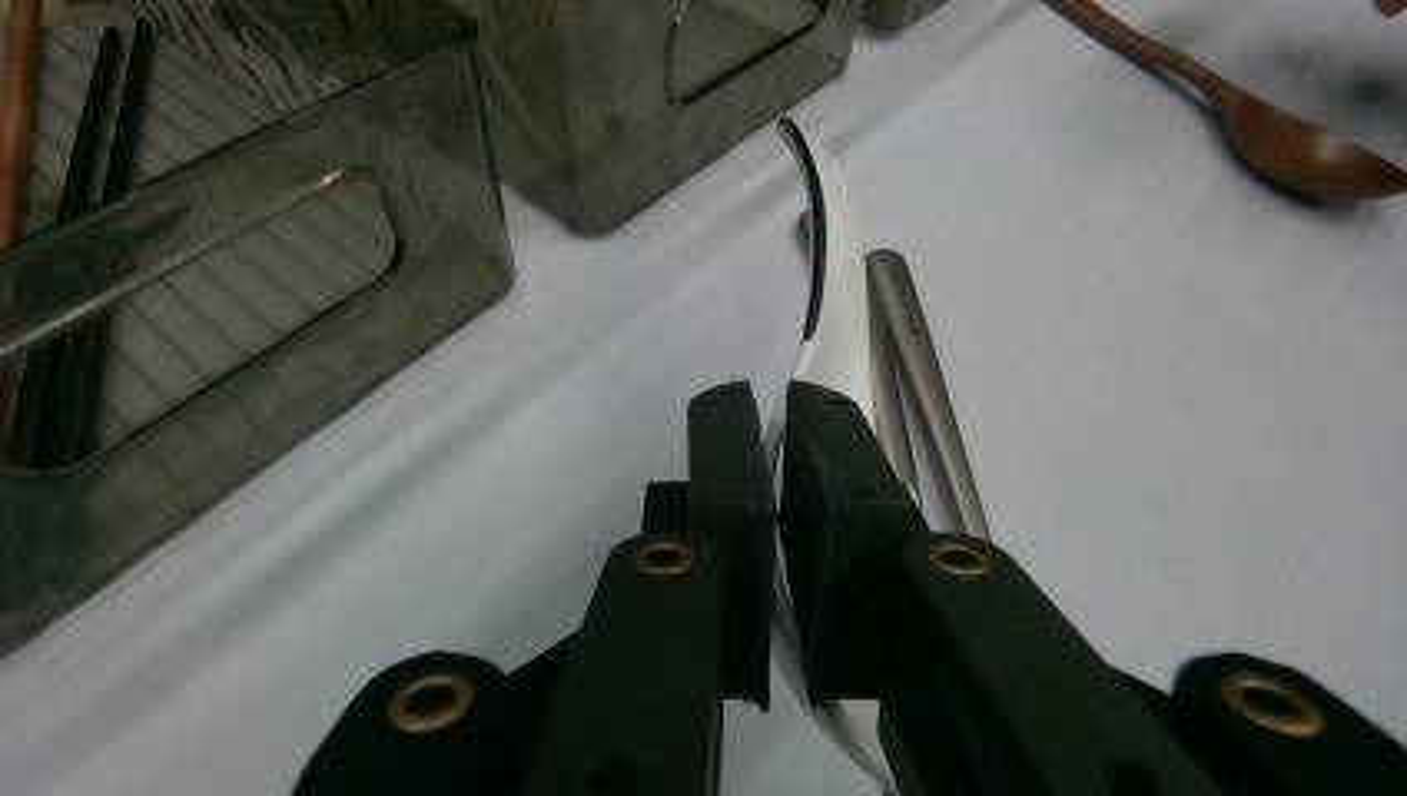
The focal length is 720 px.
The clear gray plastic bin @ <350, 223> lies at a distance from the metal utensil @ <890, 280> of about 168 millimetres.
